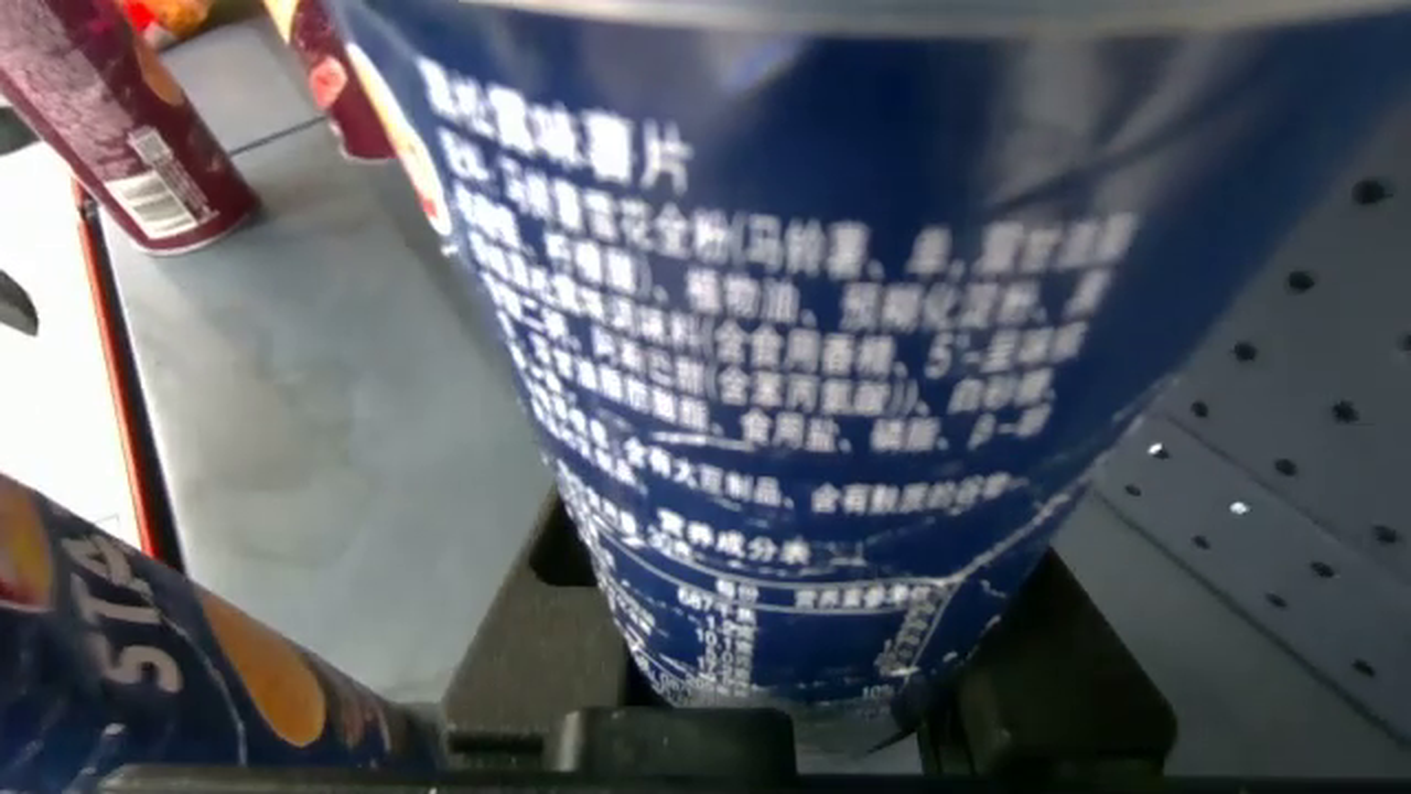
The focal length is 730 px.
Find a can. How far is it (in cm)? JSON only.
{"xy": [91, 87], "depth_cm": 31.8}
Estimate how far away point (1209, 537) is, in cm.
22.1
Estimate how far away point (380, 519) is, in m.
0.270
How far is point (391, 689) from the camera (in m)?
0.230
